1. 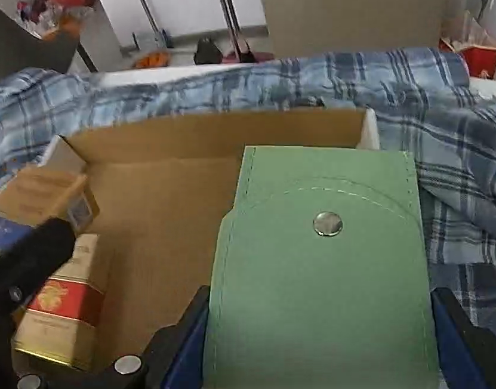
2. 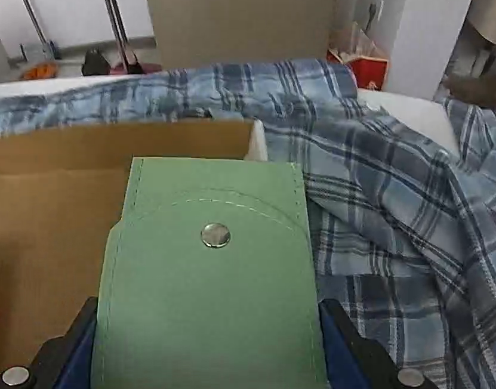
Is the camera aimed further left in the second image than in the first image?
no
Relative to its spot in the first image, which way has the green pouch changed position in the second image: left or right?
left
